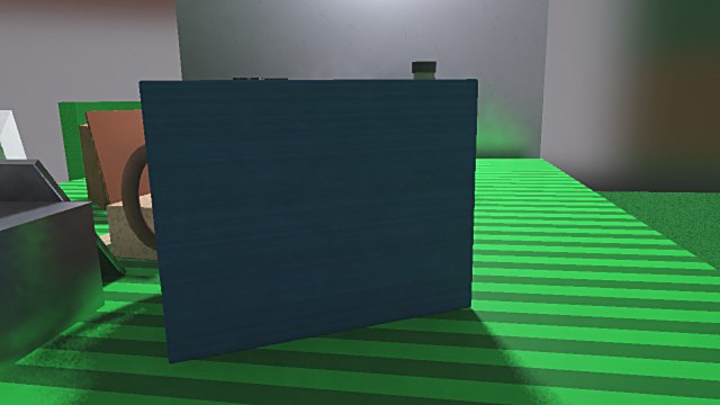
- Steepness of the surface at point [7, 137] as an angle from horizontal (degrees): 90
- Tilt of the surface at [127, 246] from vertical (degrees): 0
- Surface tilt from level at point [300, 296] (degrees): 90
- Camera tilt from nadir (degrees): 78
